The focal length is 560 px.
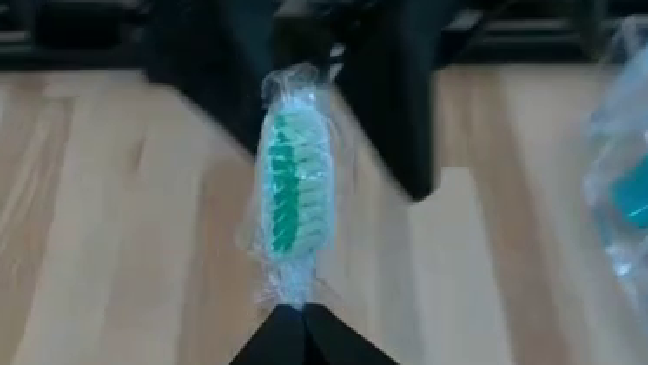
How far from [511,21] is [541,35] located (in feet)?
0.087

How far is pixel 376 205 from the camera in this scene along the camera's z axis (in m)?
0.360

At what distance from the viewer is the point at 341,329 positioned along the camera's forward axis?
0.091 metres

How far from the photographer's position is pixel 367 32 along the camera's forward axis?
210 millimetres

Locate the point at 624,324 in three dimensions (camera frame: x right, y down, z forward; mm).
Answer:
(157, 75, 313)

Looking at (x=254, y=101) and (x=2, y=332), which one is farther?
(x=2, y=332)

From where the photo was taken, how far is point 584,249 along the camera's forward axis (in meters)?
0.344

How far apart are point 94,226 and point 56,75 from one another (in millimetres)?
164

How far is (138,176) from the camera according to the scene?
0.368 metres

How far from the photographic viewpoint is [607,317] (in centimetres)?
31.5

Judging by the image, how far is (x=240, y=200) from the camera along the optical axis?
0.358 meters

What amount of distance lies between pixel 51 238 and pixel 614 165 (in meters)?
0.353

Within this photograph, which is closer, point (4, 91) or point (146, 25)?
point (146, 25)

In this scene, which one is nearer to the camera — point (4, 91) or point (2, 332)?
point (2, 332)

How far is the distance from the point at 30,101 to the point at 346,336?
40.7 cm

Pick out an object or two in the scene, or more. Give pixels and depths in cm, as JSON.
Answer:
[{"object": "green-bristled toothbrush", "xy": [296, 178], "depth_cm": 11.5}]

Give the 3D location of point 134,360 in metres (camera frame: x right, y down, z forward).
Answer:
(-0.100, 0.094, 0.282)

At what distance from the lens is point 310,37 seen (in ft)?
0.698
